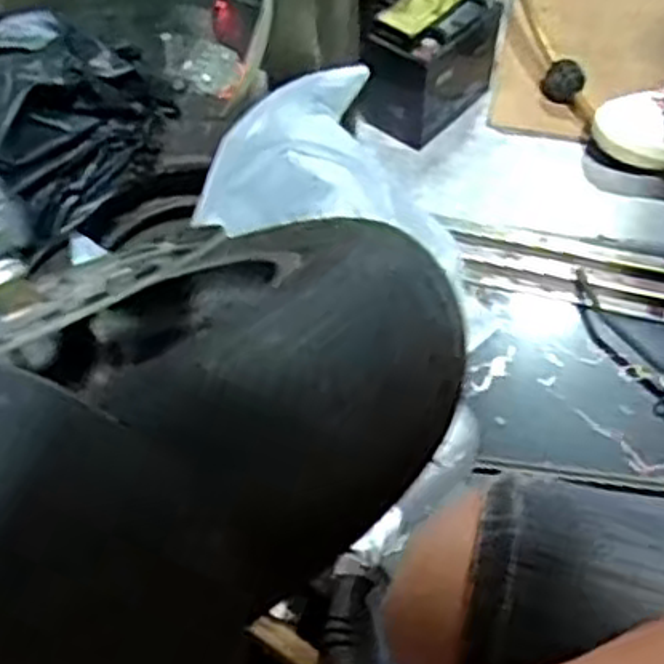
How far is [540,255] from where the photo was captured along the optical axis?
3.094ft

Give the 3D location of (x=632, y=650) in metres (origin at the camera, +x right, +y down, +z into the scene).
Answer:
(0.105, 0.111, 0.338)

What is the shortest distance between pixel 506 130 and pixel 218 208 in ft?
1.391

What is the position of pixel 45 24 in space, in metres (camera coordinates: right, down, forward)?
(-0.219, -0.235, 0.757)

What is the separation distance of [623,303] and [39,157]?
53.5 centimetres

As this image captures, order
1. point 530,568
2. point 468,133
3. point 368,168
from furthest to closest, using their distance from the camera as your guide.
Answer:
point 468,133
point 368,168
point 530,568

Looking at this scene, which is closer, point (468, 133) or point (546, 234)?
point (546, 234)

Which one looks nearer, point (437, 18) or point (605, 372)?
point (605, 372)

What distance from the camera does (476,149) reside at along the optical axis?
1.048 metres

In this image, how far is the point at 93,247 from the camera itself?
0.749m

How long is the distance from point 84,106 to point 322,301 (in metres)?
0.564

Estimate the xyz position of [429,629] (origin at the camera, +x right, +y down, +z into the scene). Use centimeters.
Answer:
(4.2, 12.8, 41.8)

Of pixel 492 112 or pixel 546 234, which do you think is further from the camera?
pixel 492 112

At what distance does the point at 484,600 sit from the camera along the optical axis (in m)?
0.409

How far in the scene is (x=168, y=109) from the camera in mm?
815

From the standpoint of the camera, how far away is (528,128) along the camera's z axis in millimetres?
1063

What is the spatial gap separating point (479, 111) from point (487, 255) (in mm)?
213

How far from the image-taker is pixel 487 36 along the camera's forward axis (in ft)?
3.366

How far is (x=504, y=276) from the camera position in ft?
3.044

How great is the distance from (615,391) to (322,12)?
0.409 metres

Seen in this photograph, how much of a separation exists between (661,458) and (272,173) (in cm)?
40.2

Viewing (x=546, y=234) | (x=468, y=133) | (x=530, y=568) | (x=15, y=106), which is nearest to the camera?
(x=530, y=568)

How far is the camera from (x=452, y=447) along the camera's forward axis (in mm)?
780
